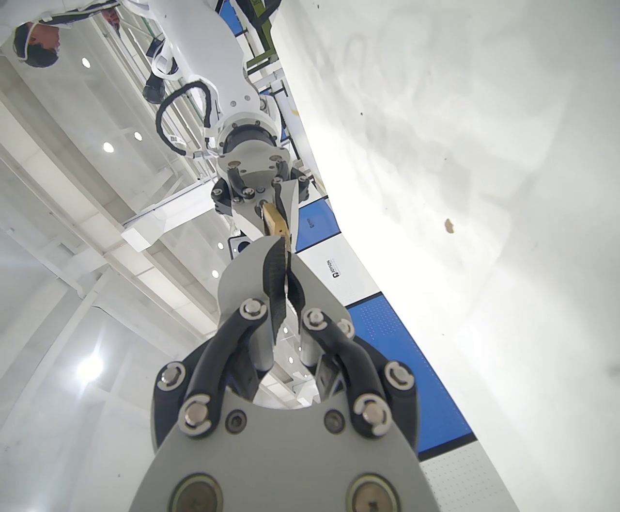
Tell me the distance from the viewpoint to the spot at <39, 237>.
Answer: 2.89 meters
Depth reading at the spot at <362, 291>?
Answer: 2.77 meters
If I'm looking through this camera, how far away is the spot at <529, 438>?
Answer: 0.18 meters
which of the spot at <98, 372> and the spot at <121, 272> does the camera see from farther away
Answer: the spot at <121, 272>
